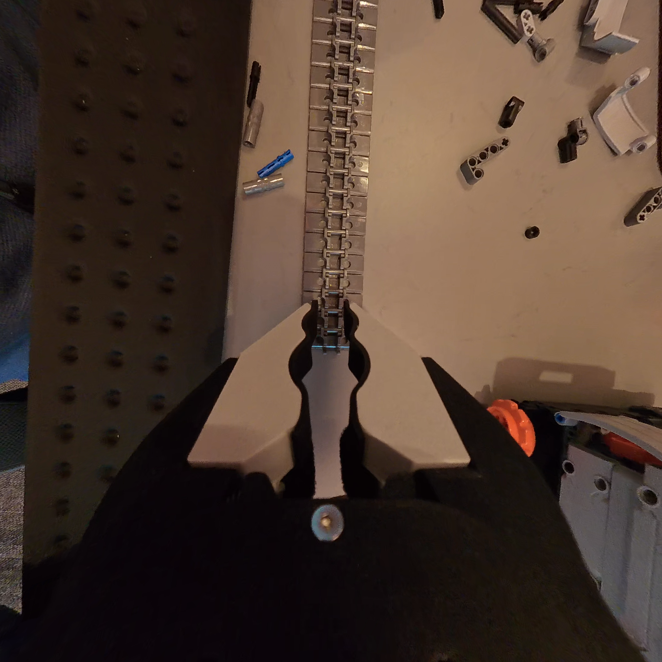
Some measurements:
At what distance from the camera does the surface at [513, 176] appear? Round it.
19cm.
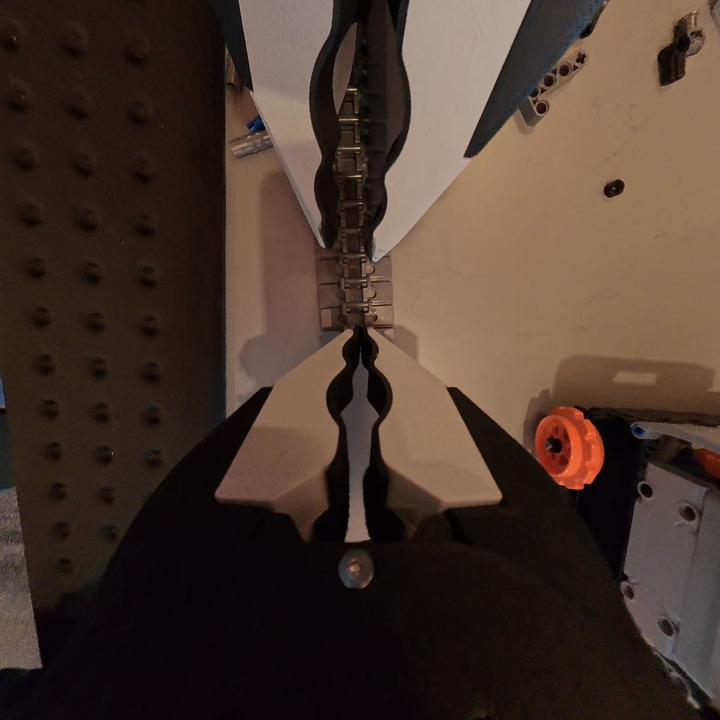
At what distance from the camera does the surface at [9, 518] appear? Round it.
100cm.
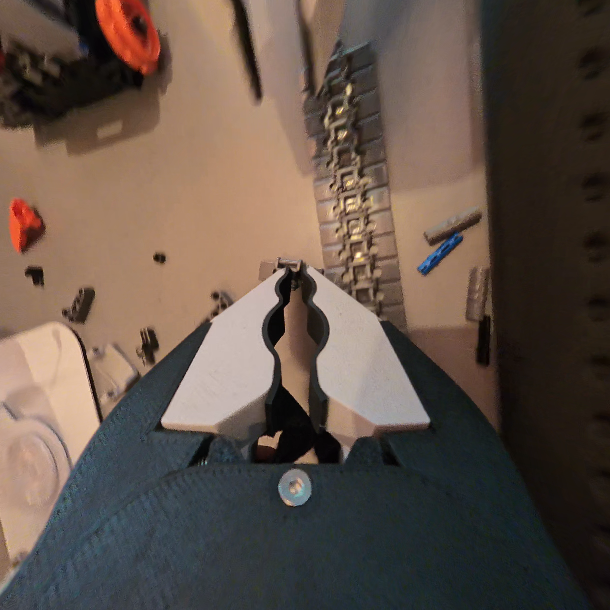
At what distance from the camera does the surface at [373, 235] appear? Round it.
14cm.
